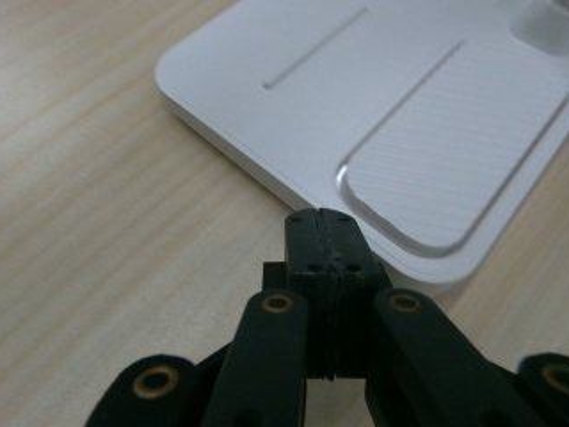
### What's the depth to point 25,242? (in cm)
11.7 centimeters

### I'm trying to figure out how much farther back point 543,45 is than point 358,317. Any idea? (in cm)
6.3 centimeters

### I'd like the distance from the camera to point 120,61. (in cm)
15.0 centimeters

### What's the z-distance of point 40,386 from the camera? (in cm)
10.0 centimeters

